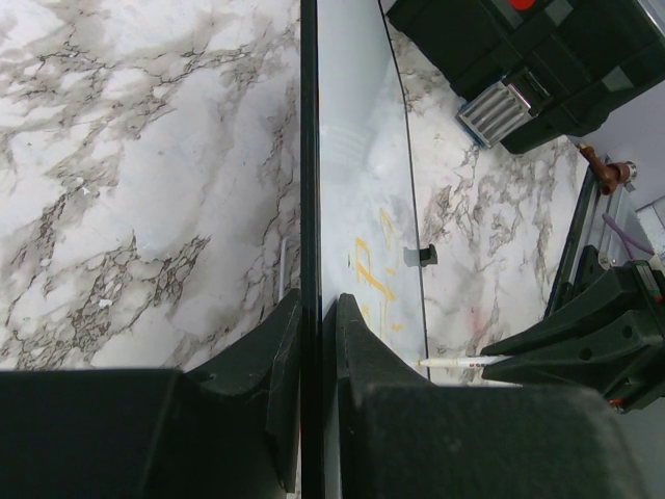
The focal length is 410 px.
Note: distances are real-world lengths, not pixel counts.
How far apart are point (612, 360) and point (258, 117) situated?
13.68 inches

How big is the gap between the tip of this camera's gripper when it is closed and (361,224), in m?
0.058

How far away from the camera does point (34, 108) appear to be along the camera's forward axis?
298 mm

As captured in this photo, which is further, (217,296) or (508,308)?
(508,308)

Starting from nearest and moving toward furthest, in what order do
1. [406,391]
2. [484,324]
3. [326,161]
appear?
[406,391] → [326,161] → [484,324]

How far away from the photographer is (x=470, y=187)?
20.58 inches

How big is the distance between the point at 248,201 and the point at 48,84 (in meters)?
0.173

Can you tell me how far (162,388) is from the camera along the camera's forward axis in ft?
0.116

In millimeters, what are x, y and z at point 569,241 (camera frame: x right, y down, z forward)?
(352, -19, 606)

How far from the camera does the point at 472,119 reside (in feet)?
1.758

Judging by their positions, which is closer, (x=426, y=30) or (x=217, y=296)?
(x=217, y=296)

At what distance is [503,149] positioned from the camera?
583 millimetres

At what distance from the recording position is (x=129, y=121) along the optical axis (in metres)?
0.330

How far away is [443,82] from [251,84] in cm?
28.7

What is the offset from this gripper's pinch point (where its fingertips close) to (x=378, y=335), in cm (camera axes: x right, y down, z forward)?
(2.8, 2.1, 5.3)

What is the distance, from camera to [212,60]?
38.2 cm

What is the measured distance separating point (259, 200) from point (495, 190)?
1.108 feet

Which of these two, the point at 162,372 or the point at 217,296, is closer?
the point at 162,372

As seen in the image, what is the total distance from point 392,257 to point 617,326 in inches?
5.68

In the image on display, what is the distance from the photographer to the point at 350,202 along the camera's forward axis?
0.177 metres

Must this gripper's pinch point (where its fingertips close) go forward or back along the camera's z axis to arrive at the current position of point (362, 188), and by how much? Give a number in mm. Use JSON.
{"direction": "forward", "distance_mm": 54}

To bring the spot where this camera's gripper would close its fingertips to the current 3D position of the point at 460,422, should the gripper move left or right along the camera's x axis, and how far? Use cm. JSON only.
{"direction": "right", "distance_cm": 1.6}

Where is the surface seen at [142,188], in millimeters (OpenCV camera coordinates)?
(-153, -52, 321)

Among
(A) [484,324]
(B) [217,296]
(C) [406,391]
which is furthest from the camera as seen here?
(A) [484,324]

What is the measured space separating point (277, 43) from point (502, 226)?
1.160 feet

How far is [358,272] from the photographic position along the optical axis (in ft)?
0.589

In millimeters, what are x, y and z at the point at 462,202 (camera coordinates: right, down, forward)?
(160, -65, 508)
